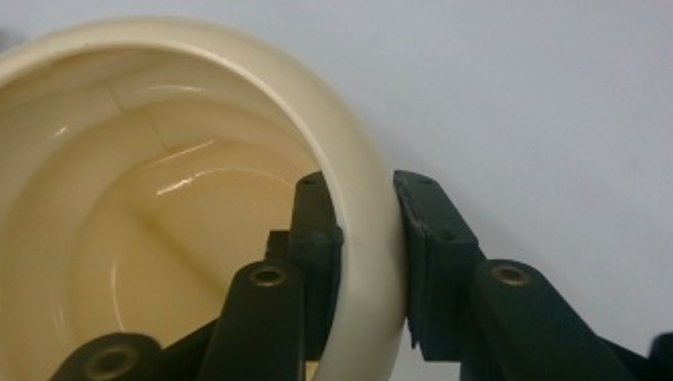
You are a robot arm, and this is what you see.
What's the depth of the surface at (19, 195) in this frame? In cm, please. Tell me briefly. From the lens, the surface at (19, 195) is about 14.0 cm away.
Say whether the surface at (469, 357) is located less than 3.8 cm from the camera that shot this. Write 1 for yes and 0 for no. 0
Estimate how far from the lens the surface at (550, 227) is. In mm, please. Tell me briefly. The estimated depth of the surface at (550, 227) from the camera is 214 mm.
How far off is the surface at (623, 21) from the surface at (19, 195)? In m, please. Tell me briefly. Straight-line distance, the surface at (19, 195) to the surface at (623, 21): 0.299 m.
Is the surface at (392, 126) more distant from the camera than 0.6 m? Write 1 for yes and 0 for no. 0
